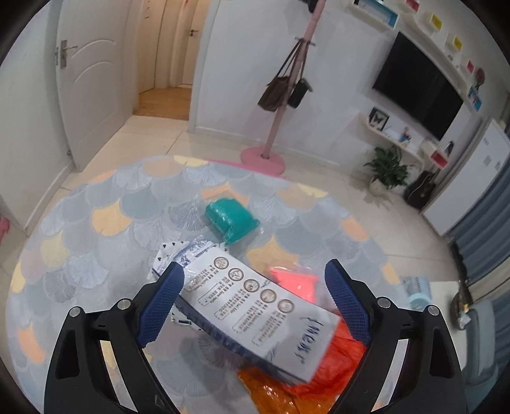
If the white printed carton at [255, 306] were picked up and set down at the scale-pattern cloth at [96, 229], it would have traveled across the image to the left.
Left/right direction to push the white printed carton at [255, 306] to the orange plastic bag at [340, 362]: right.
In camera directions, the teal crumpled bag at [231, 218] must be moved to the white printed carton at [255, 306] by 2.4 cm right, 5.1 cm down and 8.6 cm back.
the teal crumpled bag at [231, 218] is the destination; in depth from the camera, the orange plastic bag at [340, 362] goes farther
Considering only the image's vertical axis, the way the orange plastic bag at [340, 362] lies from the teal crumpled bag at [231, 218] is down.
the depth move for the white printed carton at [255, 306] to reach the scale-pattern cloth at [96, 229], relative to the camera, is farther
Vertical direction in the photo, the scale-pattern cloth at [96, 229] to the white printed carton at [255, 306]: down.
